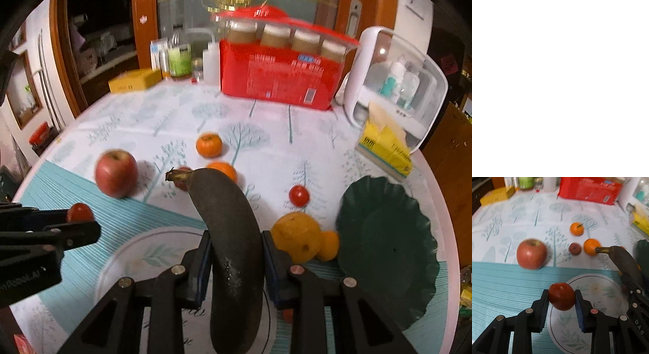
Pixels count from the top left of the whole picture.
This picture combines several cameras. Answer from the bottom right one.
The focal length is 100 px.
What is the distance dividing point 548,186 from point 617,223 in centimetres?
36.1

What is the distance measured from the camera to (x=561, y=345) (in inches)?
6.05

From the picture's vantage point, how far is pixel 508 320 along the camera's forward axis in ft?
0.207

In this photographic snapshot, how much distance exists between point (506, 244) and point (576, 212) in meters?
0.265

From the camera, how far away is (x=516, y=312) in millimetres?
175

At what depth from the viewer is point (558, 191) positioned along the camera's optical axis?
0.398 m

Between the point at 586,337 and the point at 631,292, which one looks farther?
the point at 586,337

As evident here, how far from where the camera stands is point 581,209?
33.6 cm

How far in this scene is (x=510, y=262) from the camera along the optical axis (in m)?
0.221

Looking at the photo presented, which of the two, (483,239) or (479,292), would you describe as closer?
(479,292)

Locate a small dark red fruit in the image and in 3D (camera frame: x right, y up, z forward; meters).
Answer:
(575, 248), at (0.034, 0.038, 0.222)

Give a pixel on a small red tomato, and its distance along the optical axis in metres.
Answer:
(561, 296), 0.101 metres

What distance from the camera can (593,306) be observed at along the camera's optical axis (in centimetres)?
19.4

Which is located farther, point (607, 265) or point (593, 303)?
point (607, 265)

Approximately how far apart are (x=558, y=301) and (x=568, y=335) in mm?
123

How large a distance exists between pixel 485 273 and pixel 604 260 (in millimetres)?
320

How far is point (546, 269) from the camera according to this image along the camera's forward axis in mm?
221

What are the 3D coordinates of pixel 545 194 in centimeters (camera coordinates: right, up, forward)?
(-7.2, 33.6, 37.4)

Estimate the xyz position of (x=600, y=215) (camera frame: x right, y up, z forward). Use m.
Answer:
(0.158, 0.202, 0.334)

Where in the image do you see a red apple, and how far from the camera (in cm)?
(532, 254), 17.6 cm

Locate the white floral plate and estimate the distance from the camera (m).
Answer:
[574, 330], 0.170 m
